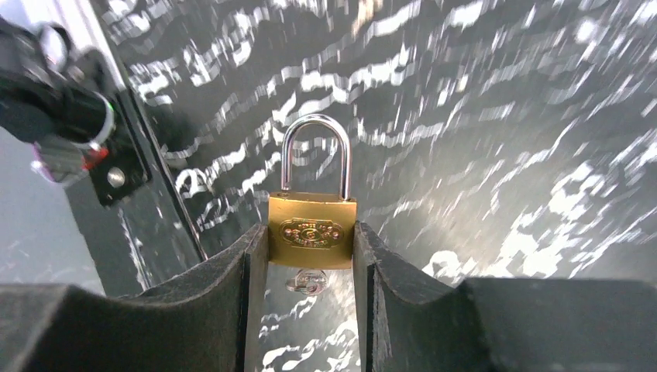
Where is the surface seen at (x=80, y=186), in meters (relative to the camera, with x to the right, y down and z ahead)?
(-0.296, -0.004, 0.397)

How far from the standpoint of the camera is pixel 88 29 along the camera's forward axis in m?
0.429

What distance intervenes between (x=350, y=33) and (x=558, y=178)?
0.236m

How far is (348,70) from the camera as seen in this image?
0.337 meters

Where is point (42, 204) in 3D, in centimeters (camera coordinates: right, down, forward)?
(-35.2, 1.8, 40.9)

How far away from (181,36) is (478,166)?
0.357m

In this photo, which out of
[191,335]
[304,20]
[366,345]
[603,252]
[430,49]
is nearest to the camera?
[191,335]

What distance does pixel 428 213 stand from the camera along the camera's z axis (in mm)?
302

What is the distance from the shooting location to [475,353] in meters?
0.035

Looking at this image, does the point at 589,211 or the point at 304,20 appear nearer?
the point at 589,211

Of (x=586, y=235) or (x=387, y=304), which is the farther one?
(x=586, y=235)

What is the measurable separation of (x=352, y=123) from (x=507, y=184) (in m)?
0.150

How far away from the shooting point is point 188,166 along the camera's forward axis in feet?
1.203

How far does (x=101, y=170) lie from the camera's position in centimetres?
38.9

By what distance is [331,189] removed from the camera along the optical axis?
32.6 centimetres

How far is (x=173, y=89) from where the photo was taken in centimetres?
38.5

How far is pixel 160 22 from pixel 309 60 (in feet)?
0.662
